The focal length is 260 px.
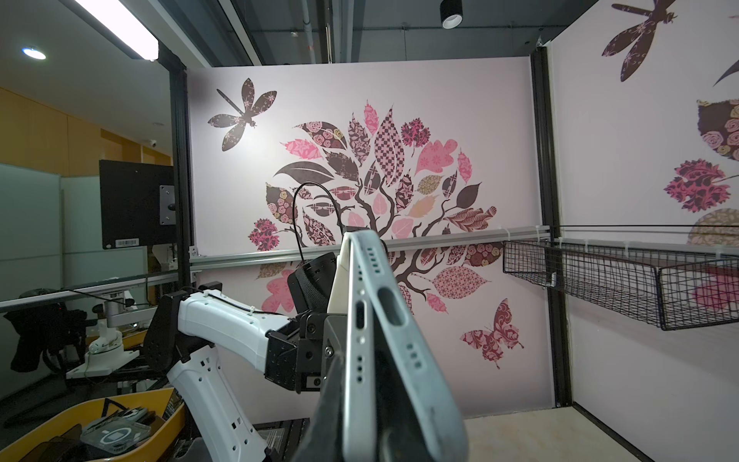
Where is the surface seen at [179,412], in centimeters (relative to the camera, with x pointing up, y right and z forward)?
(-45.3, -46.3, 66.2)

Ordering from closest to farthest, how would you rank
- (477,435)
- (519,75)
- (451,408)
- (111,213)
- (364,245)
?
1. (451,408)
2. (364,245)
3. (477,435)
4. (111,213)
5. (519,75)

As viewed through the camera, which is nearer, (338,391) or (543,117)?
(338,391)

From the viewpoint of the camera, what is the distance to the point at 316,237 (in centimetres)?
73.9

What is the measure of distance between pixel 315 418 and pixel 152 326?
49.6 centimetres

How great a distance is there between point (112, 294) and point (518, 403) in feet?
3.86

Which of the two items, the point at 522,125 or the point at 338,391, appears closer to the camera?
the point at 338,391

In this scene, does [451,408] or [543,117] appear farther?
[543,117]

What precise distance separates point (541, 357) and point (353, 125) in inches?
33.42

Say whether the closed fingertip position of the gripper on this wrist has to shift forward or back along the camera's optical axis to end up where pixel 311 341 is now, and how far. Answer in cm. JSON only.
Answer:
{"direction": "forward", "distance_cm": 14.7}

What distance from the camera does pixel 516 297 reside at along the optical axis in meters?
0.77

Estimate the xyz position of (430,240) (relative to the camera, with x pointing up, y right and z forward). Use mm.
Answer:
(-48, 200, 735)

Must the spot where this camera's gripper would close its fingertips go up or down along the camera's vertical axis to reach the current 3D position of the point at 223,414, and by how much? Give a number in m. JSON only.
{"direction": "down", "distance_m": 0.232}

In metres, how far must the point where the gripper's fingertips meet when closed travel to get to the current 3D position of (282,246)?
0.67

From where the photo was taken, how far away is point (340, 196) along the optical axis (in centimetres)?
74.6

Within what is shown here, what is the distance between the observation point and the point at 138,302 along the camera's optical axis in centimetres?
73.3

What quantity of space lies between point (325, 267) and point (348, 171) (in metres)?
0.47

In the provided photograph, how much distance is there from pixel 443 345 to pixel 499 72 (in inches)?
30.43

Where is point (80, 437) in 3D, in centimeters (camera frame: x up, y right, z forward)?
(-48.5, -67.5, 62.4)

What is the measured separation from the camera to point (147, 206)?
2.514 ft

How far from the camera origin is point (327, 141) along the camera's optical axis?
0.75 meters

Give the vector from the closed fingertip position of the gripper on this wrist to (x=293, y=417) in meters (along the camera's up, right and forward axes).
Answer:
(-0.462, -0.188, 0.634)

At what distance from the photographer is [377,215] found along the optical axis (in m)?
0.75

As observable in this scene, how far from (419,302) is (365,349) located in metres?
0.73

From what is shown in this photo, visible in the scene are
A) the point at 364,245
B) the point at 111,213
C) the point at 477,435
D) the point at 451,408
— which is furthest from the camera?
the point at 111,213

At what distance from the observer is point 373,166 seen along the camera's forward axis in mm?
754

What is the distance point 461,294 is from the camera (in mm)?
761
